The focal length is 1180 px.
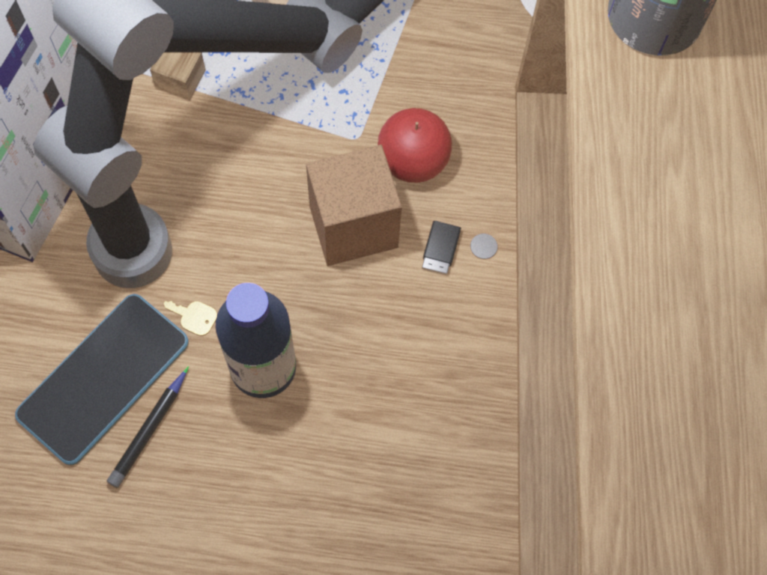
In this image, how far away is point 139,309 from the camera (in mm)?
1009

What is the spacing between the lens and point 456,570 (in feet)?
3.102

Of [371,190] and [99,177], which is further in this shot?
[371,190]

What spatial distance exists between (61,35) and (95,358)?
26.7 cm

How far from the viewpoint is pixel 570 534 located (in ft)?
3.102

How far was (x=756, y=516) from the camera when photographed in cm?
68.8

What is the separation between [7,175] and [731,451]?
1.901 feet

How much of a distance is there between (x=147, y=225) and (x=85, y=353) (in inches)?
4.72

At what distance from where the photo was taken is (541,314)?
39.84 inches

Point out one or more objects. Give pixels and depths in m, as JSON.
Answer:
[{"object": "cube", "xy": [178, 73], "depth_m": 1.060}, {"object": "phone", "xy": [101, 379], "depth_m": 0.987}]

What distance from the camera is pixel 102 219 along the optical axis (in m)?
0.920

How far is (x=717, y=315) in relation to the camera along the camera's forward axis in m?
0.731

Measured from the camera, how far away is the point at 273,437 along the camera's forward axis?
981 millimetres

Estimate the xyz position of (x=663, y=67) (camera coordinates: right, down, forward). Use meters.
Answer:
(0.189, -0.148, 0.794)

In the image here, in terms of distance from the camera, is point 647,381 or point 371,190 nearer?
point 647,381

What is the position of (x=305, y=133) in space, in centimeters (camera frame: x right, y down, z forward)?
(-7.1, -14.2, 108.2)

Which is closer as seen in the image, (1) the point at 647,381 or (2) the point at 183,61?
(1) the point at 647,381

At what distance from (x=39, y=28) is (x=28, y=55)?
2.2cm
